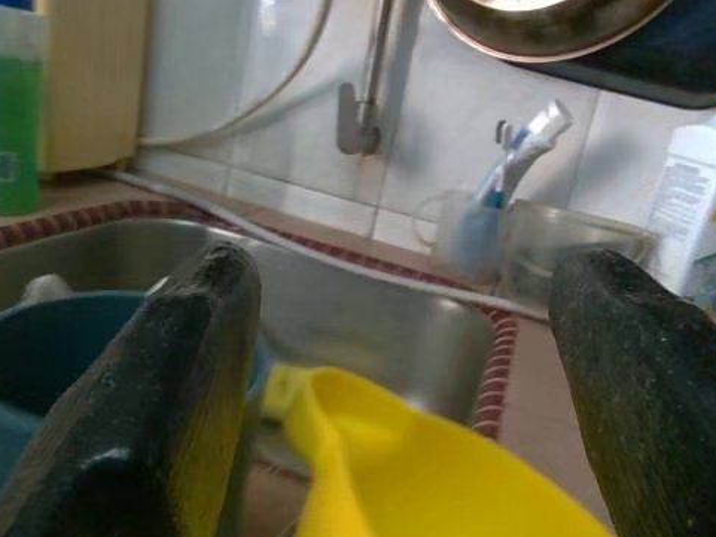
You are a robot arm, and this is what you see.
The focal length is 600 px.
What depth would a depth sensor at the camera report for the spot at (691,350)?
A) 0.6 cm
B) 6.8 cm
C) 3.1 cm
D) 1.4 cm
B
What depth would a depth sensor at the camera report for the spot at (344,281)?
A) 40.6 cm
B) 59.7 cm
B
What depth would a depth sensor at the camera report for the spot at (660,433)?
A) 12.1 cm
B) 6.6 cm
B
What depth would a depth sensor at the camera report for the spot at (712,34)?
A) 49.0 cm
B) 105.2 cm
A
